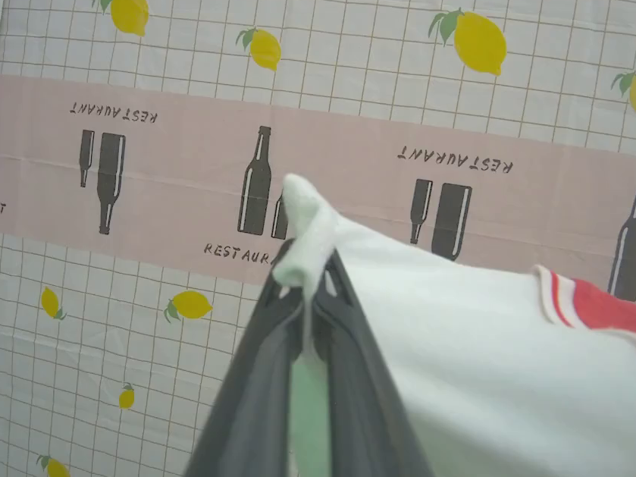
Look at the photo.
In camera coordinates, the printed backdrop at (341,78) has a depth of 24.1 in.
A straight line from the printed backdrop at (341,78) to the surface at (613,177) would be 17.9 in long.
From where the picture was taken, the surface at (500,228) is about 24.2 in away.
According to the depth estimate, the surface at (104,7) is 24.6 in from the camera.
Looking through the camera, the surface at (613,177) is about 23.5 in away.
